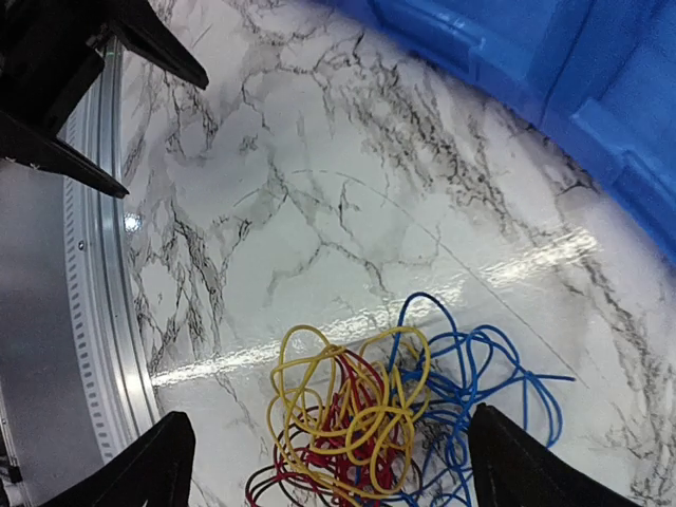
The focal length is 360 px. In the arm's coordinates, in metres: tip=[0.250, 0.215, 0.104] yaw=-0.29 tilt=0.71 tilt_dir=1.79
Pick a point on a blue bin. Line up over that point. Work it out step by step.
Blue bin: at (583, 68)
Where the gripper would land: (399, 377)
Offset right in the picture ≈ 0.092 m
Offset up in the picture ≈ 0.116 m
Picture right, in the arm's axes = (cos(yaw), sin(yaw)) = (cos(-0.29), sin(-0.29)) = (0.958, -0.286)
Picture up, in the arm's axes = (-sin(yaw), cos(yaw)) = (0.286, 0.958)
Move = offset right × picture right + offset up × picture up = 0.092 × (0.958, -0.286) + 0.116 × (0.286, 0.958) = (0.121, 0.085) m
New position = tip + move = (0.250, 0.215) + (0.121, 0.085) = (0.371, 0.300) m
Distance to move = √(0.121² + 0.085²) = 0.148 m
Lined up before the move (within 0.02 m)? 0.148 ≥ 0.02, so no
